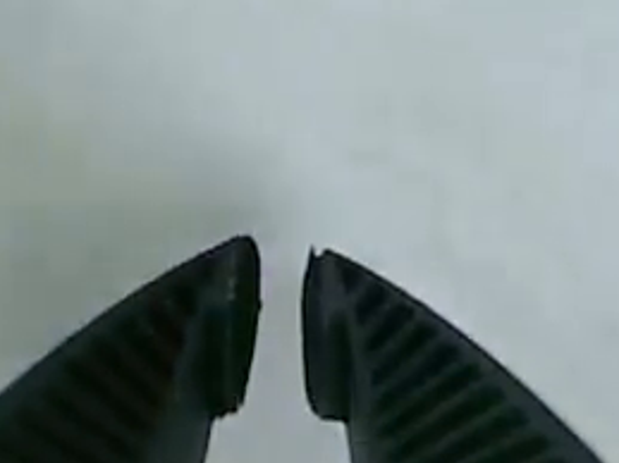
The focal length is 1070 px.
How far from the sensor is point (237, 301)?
0.423 ft

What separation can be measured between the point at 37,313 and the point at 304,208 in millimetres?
44

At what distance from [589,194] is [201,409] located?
7.1 cm

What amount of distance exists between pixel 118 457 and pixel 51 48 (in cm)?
7.1

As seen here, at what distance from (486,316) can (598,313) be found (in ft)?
0.058

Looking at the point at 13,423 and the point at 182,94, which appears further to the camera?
the point at 182,94

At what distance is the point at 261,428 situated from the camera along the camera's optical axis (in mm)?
172

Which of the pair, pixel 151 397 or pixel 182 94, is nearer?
pixel 151 397

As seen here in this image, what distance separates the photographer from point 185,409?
0.116m

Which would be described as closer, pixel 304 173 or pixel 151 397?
pixel 151 397

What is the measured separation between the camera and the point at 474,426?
0.105 metres

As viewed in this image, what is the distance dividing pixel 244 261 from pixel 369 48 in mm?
39

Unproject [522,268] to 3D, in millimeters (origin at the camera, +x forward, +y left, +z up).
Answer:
(165, -33, -6)

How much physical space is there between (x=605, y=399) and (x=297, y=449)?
1.97 inches

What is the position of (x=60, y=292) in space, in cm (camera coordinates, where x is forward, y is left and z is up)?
(16.5, 3.8, -0.9)

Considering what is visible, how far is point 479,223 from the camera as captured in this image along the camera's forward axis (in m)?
0.163

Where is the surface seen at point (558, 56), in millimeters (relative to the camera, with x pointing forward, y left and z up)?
(154, -36, 25)

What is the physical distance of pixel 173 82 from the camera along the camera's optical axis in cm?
15.5

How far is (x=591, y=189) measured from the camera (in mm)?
161

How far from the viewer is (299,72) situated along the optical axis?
6.08 inches

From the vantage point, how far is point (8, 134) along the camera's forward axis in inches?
6.17
